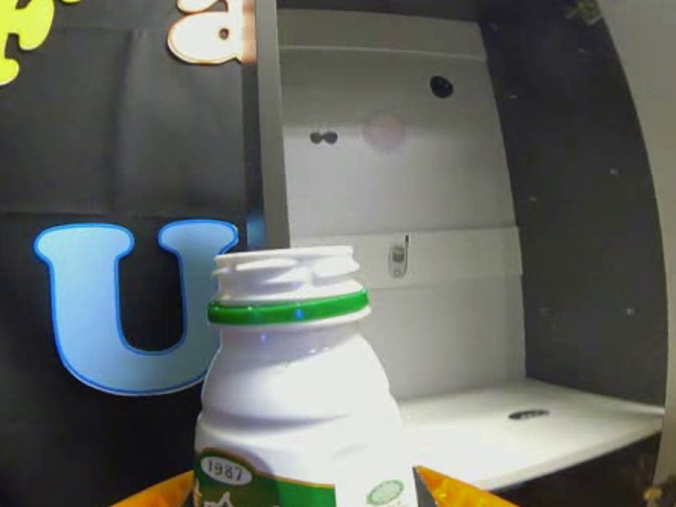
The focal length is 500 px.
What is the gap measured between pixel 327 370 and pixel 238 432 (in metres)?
0.026

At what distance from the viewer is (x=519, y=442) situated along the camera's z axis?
393mm

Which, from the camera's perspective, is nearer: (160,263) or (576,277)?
(576,277)

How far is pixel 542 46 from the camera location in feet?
1.828

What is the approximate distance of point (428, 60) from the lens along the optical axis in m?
0.683

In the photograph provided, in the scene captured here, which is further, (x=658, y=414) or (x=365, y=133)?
(x=365, y=133)

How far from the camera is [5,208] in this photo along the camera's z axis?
2.047ft

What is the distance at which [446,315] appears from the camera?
2.121ft

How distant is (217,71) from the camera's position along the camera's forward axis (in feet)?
2.564

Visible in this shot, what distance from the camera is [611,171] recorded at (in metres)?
0.471

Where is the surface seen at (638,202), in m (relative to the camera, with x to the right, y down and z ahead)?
(0.310, -0.057, 0.432)

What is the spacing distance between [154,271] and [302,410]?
646 mm

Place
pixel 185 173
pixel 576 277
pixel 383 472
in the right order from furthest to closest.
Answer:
pixel 185 173 > pixel 576 277 > pixel 383 472

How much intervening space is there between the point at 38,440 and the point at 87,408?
0.109 m

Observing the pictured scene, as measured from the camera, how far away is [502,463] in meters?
0.345

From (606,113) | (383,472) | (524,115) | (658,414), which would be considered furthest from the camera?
(524,115)

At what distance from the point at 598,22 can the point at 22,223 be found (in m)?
0.840

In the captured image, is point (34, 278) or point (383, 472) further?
point (34, 278)

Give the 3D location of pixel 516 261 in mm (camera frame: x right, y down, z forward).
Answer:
(263, 15, 683)

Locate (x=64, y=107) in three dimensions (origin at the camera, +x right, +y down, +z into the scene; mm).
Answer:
(-448, -272, 680)

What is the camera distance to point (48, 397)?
1.998 ft

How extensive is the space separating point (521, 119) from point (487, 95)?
95mm

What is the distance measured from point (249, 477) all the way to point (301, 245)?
51.6cm
